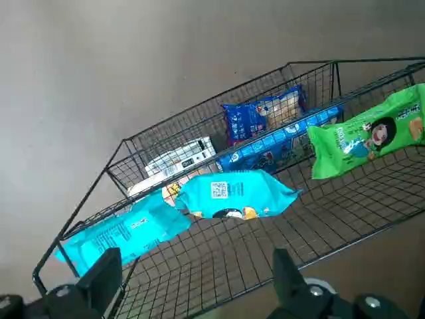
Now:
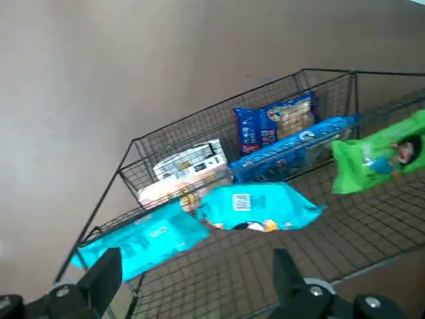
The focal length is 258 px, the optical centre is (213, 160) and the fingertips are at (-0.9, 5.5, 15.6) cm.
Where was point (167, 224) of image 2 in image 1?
[147, 215]
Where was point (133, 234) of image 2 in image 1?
[115, 226]
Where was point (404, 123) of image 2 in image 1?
[378, 106]
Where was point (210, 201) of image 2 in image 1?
[188, 190]
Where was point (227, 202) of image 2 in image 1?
[204, 190]
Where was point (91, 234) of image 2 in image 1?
[74, 228]
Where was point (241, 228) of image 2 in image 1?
[220, 216]
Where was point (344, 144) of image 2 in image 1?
[320, 129]
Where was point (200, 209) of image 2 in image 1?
[179, 198]
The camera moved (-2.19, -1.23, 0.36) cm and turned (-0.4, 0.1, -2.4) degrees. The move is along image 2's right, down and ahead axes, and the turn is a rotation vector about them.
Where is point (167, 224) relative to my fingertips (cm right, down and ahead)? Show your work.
Same point in image 1: (147, 215)
Lens distortion: small
With the camera's turn undone = (147, 215) rotated by (0.4, -0.1, 2.4) degrees = (144, 210)
Shift in x = 144 - 167 = -23 px
Pixels from centre = 144 - 213 = -69 px
Depth = (focal length · move right - pixels from centre · move ahead) / shift = (258 · (-2.19) - (-69) · 0.36) / (-23) = (-565.02 - (-24.84)) / (-23) = -540.18 / (-23) = 23.5 cm
Right of the camera = (x - centre x) · depth / focal length = (167 - 213) · 23.5 / 258 = -4.2 cm
Down from the camera = (y - centre y) · depth / focal length = (224 - 160) · 23.5 / 258 = 5.8 cm
From the fingertips = (right, down, depth) - fingertips = (-4.2, 5.8, 23.5) - (-0.9, 5.5, 15.6) = (-3.3, 0.3, 7.9) cm
Would closing now pinch that exact spot? no
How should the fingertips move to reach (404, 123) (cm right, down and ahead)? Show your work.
Same point in image 1: (378, 106)
Lens distortion: small
With the camera's turn undone = (378, 106) rotated by (0.4, -0.1, 2.4) degrees = (380, 111)
Shift in x = 380 - 404 = -24 px
Pixels from centre = 380 - 213 = 167 px
Depth = (focal length · move right - pixels from centre · move ahead) / shift = (258 · (-2.19) - 167 · 0.36) / (-24) = (-565.02 - 60.12) / (-24) = -625.14 / (-24) = 26.0 cm
Right of the camera ≈ 19.4 cm
Down from the camera ≈ -3.8 cm
From the fingertips = (right, down, depth) - fingertips = (19.4, -3.8, 26.0) - (-0.9, 5.5, 15.6) = (20.3, -9.3, 10.4) cm
Would closing now pinch that exact spot? no
